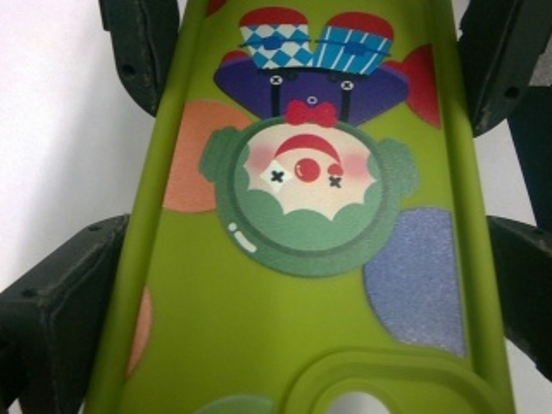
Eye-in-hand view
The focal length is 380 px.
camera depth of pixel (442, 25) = 9.8 cm
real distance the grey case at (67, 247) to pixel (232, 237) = not in this picture
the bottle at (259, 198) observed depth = not in this picture
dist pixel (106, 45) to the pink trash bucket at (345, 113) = not in view
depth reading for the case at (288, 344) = 7.1 cm
